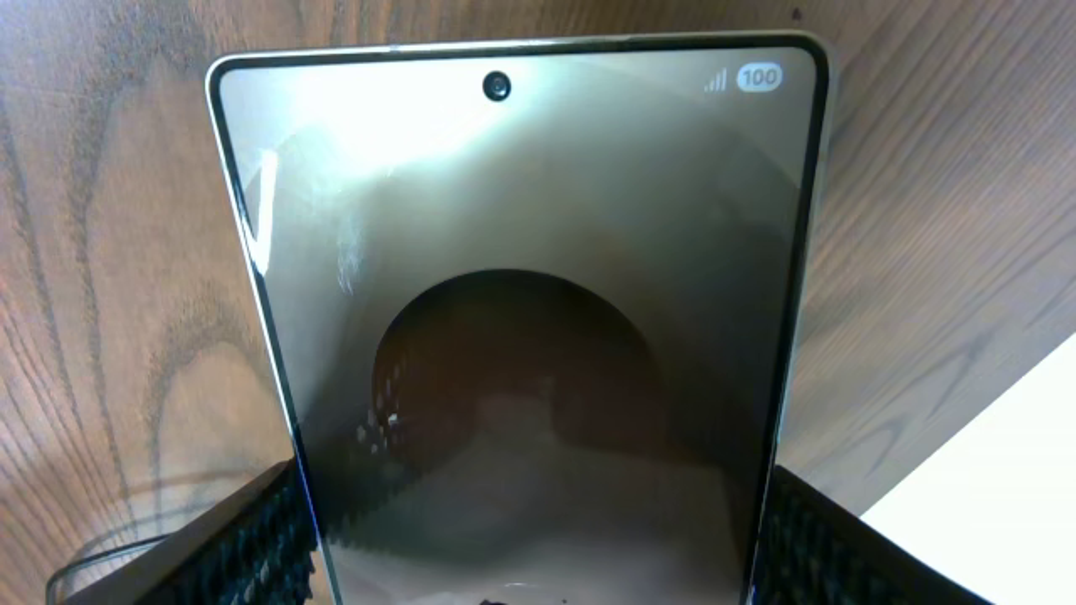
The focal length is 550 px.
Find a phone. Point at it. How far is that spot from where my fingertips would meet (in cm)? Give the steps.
Where the fingertips would meet: at (536, 496), depth ~ 9.5 cm
Phone: at (522, 204), depth ~ 7.1 cm
Ahead = object depth - fingertip depth = 7.1 - 9.5 = -2.4 cm
Right of the fingertips ~ -0.2 cm
Down from the fingertips ~ -4.7 cm
Straight-line distance = sqrt(ahead**2 + right**2 + down**2) = sqrt((-2.4)**2 + (-0.2)**2 + (-4.7)**2) = 5.3 cm
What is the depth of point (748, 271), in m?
0.073
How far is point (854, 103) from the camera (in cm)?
21.7
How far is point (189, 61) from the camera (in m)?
0.153
